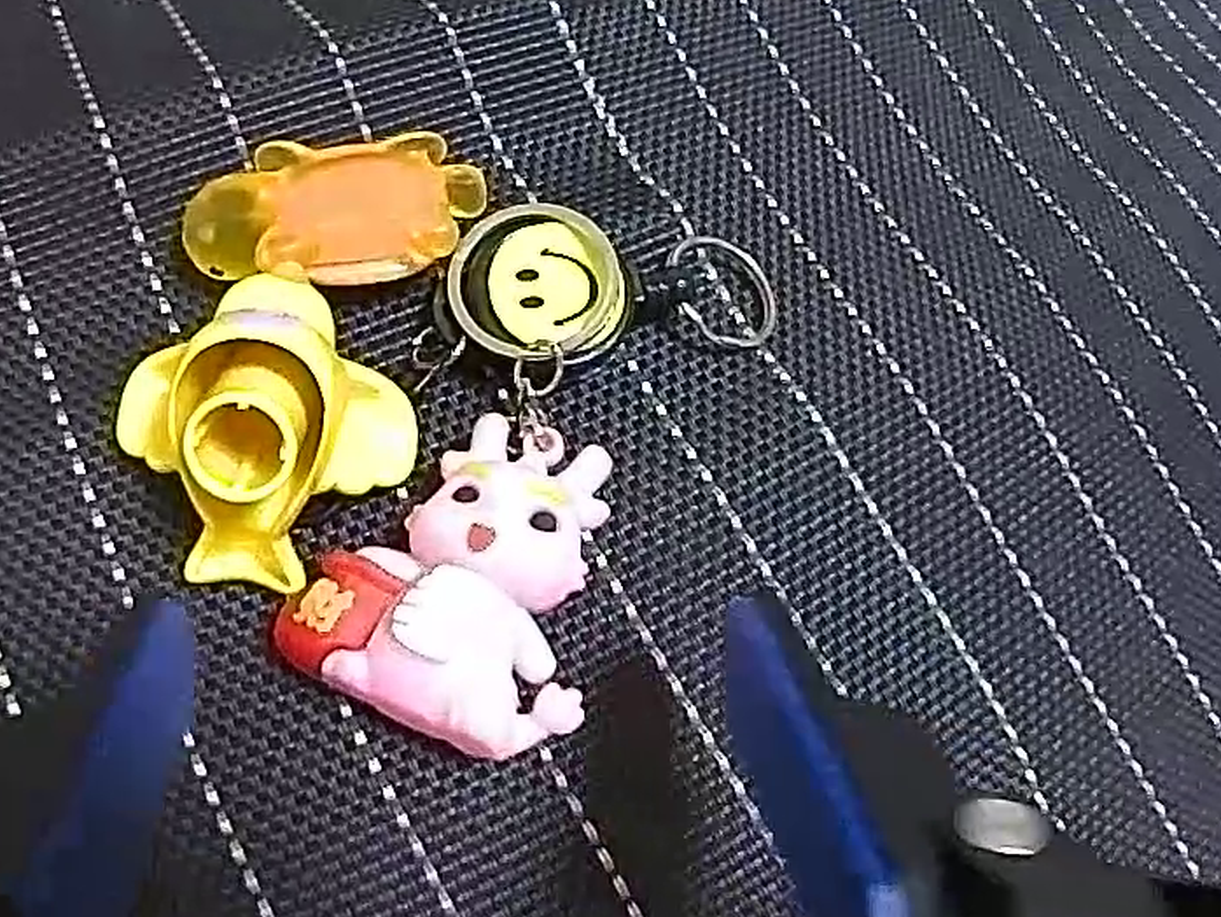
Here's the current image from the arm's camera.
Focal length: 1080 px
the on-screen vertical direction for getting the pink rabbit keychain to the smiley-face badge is up
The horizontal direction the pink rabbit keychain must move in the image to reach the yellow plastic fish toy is left.
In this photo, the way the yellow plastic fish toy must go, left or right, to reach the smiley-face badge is right.
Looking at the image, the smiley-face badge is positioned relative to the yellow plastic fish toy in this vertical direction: up.
